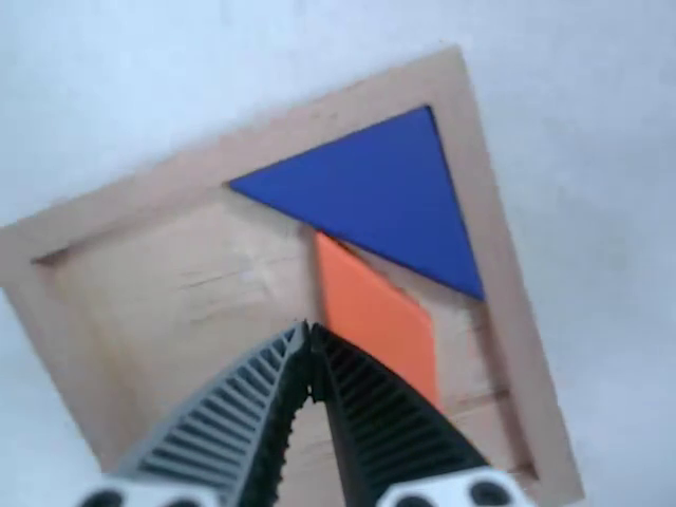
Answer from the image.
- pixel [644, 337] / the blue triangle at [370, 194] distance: 8.0 cm
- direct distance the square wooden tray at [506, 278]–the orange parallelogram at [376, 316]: 3.3 cm
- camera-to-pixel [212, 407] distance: 9.5 cm
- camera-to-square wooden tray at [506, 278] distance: 11.6 cm
